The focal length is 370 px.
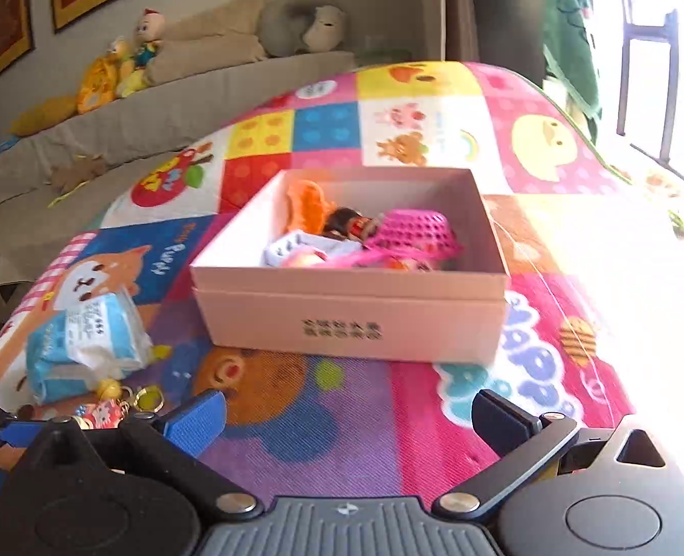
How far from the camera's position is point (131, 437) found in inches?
2.90

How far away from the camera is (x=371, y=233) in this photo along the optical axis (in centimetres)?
35.0

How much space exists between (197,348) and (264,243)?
117 mm

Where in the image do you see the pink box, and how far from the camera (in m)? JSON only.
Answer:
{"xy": [348, 313], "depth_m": 0.224}

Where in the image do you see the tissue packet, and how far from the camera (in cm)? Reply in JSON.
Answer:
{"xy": [84, 349], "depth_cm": 21.9}

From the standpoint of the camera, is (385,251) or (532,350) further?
(385,251)

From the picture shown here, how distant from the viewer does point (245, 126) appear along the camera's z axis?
1.821ft

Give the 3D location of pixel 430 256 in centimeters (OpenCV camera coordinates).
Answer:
(6.5, -1.6, 27.6)

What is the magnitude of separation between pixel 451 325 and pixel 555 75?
1.44 m

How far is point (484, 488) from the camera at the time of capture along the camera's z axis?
5.8 cm

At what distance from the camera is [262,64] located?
111.6 centimetres

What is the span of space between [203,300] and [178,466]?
0.19 m

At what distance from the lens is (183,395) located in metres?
0.23

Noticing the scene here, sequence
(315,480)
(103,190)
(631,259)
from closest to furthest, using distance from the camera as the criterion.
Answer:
(315,480), (631,259), (103,190)

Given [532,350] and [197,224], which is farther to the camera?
[197,224]

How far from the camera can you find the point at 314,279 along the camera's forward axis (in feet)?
0.71

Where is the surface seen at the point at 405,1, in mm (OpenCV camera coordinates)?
(223, -1003, 1087)

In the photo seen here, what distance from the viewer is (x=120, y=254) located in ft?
1.40

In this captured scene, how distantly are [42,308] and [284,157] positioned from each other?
0.38 m
